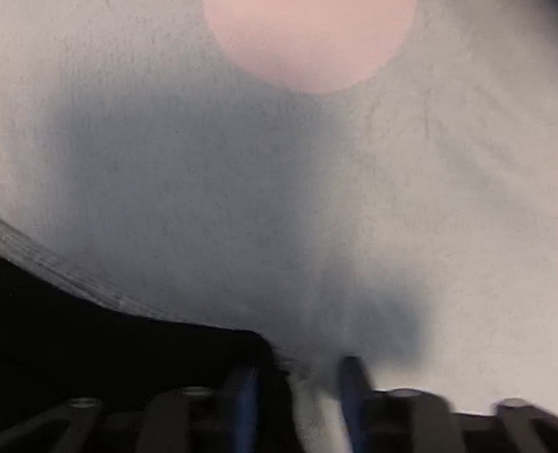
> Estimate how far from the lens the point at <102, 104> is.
16.0 cm
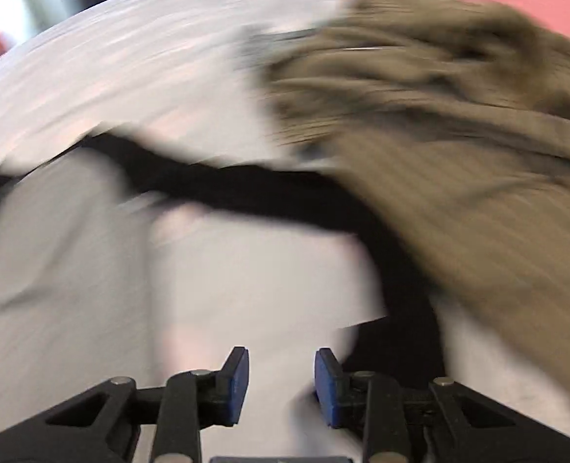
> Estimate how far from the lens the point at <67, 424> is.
6.1 cm
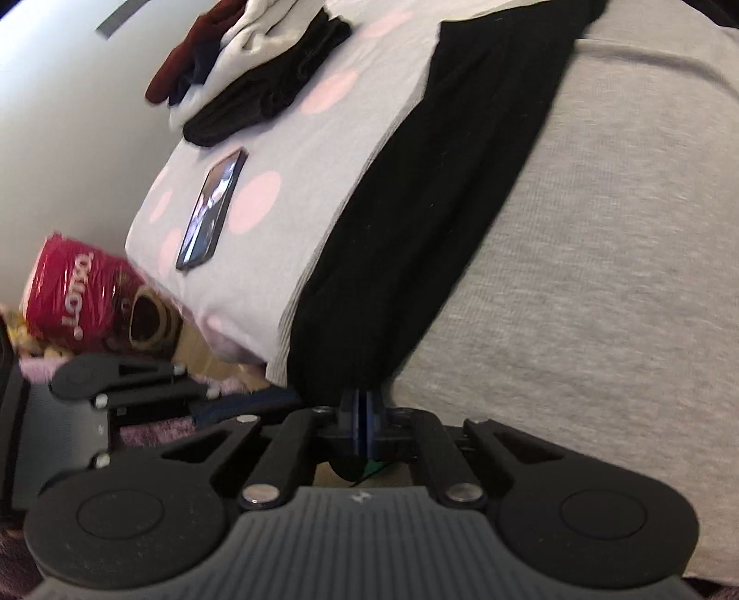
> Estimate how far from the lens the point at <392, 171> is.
22.0 cm
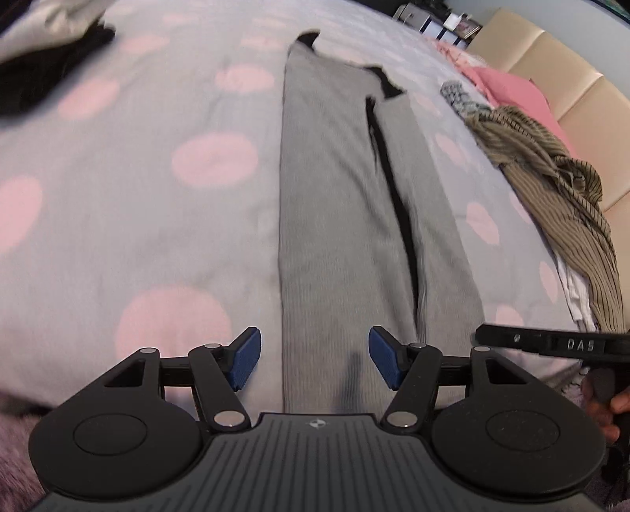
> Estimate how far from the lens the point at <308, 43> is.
37.5 cm
